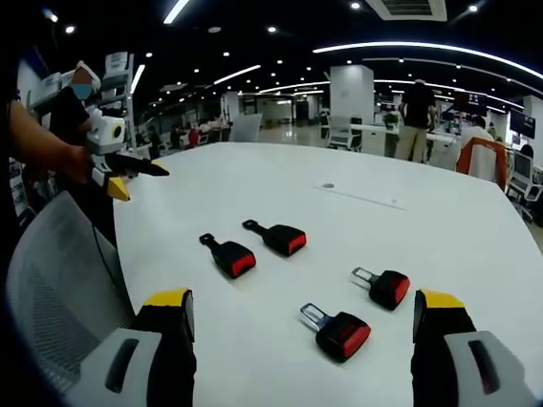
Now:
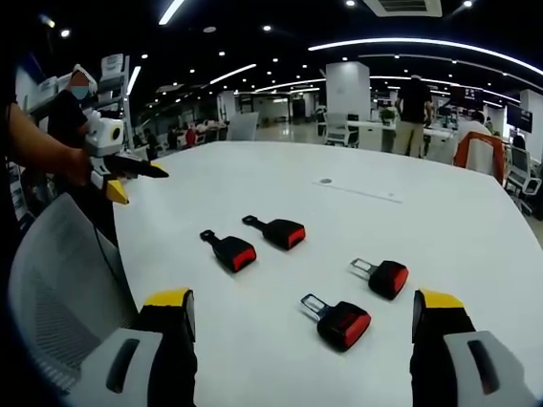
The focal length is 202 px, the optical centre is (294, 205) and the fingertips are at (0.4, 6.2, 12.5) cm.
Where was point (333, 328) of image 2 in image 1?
[332, 340]
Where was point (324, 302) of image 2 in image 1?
[324, 312]
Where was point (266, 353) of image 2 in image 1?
[263, 362]
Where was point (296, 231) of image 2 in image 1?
[297, 238]
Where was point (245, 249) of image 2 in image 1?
[244, 255]
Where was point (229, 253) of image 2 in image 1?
[229, 259]
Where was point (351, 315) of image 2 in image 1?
[350, 327]
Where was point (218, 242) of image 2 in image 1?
[217, 246]
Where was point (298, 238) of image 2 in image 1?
[299, 245]
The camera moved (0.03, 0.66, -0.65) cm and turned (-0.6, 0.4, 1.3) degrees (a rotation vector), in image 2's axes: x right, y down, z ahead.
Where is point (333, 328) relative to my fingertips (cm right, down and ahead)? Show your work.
Same point in image 1: (332, 340)
Lens distortion: too large to triangulate
Depth ≈ 18.2 cm
Right of the camera ≈ 4.1 cm
Down from the camera ≈ 13.1 cm
From the fingertips = (right, down, depth) - fingertips = (4.1, 13.1, 18.2) - (0.4, 6.2, 12.5) = (3.7, 6.9, 5.7) cm
Would the fingertips close on that exact spot? no
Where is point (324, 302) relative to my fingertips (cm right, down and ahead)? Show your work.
Same point in image 1: (324, 312)
Lens distortion: too large to triangulate
Depth ≈ 23.9 cm
Right of the camera ≈ 3.9 cm
Down from the camera ≈ 12.6 cm
From the fingertips = (right, down, depth) - fingertips = (3.9, 12.6, 23.9) - (0.4, 6.2, 12.5) = (3.5, 6.4, 11.4) cm
Would the fingertips close on that exact spot? no
